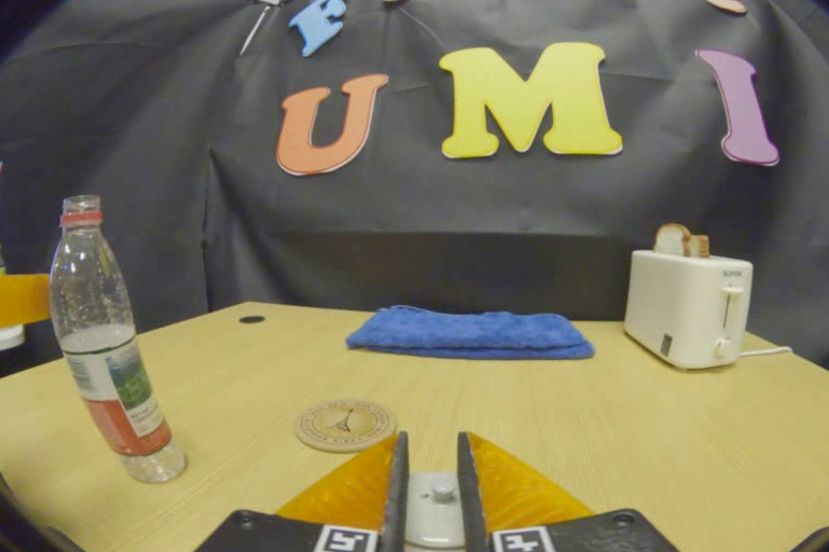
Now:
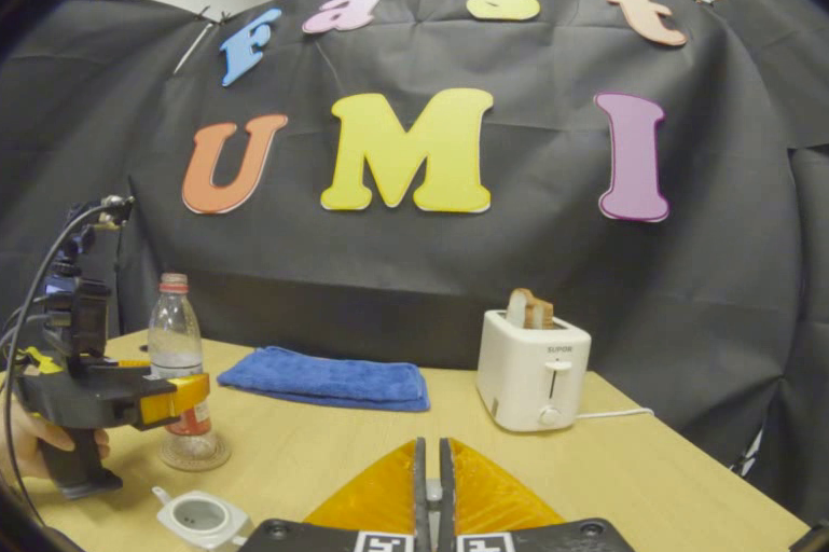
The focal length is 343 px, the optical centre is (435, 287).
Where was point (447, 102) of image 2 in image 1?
[561, 54]
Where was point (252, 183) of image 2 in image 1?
[360, 139]
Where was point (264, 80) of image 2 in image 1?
[350, 46]
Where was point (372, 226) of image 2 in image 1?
[501, 173]
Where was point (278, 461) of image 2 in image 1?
[457, 418]
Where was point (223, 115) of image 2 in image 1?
[312, 81]
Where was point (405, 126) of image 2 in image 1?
[523, 76]
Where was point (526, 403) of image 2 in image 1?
[703, 334]
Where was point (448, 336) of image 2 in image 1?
[587, 284]
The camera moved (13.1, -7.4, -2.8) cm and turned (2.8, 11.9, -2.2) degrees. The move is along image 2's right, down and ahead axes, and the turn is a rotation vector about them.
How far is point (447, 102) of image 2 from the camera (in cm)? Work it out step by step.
Match in image 1: (561, 54)
Lens distortion: too large to triangulate
Estimated depth ≈ 61.3 cm
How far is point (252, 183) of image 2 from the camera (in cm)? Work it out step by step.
Match in image 1: (360, 139)
Lens distortion: too large to triangulate
Estimated depth ≈ 68.0 cm
